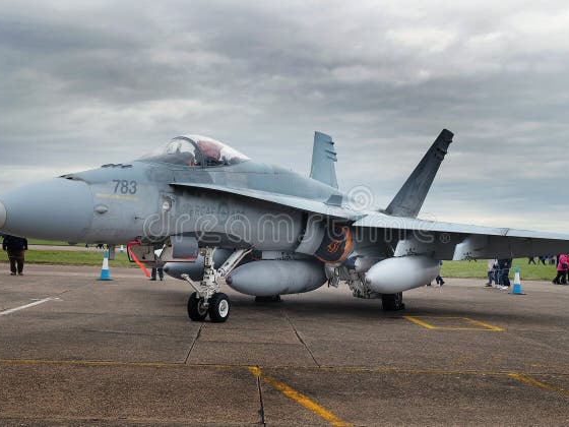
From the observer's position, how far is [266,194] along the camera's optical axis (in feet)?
37.6

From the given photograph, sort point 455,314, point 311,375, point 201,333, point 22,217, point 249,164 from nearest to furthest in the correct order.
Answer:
point 311,375 < point 22,217 < point 201,333 < point 249,164 < point 455,314

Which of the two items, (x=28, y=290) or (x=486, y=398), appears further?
(x=28, y=290)

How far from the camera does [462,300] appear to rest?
18.2 meters

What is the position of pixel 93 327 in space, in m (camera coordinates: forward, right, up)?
(9.61, -2.94, -1.76)

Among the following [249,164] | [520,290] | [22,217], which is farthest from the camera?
[520,290]

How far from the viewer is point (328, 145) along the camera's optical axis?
20.0 m

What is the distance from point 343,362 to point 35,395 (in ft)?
11.7

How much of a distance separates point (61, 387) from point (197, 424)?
1705 mm

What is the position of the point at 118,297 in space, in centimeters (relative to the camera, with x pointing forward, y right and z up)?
(1488, -397, -201)

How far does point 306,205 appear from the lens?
38.5 feet

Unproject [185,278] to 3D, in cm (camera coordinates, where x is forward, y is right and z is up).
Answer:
(1043, -166, -108)

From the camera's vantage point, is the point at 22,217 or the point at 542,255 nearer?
the point at 22,217

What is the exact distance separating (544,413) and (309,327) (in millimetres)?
5699

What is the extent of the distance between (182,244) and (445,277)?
2395 centimetres

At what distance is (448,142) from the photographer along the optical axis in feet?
56.2

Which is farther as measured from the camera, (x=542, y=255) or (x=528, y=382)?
(x=542, y=255)

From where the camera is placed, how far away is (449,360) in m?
7.82

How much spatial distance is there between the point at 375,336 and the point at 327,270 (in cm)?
375

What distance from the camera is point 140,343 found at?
27.2 feet

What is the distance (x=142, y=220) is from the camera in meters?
9.54

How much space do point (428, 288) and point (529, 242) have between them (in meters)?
9.91

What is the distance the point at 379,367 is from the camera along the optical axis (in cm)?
721
